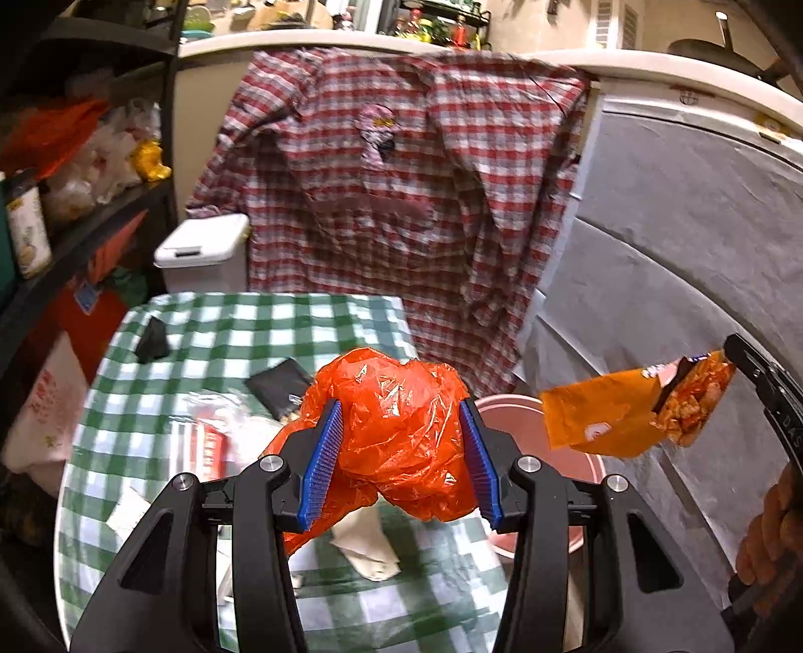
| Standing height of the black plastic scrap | 4.2cm. |
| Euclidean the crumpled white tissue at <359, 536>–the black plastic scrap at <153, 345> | 34.7cm. |
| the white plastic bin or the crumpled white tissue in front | The crumpled white tissue. |
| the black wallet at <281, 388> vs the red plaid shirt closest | The black wallet. |
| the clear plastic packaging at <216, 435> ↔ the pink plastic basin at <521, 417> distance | 41.6cm. |
